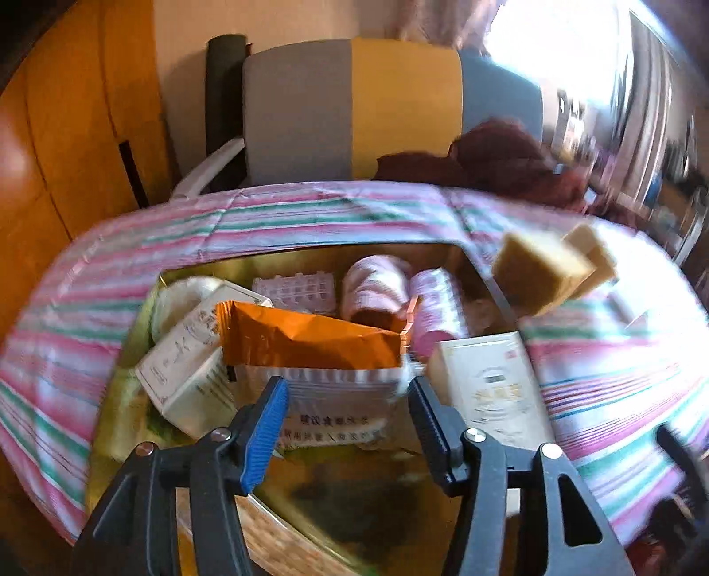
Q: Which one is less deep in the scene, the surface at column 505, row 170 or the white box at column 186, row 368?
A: Going with the white box at column 186, row 368.
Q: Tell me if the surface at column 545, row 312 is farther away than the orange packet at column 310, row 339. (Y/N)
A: Y
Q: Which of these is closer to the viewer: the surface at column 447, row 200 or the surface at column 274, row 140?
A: The surface at column 447, row 200, I think.
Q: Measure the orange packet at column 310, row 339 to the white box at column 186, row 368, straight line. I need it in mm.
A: I get 74 mm.
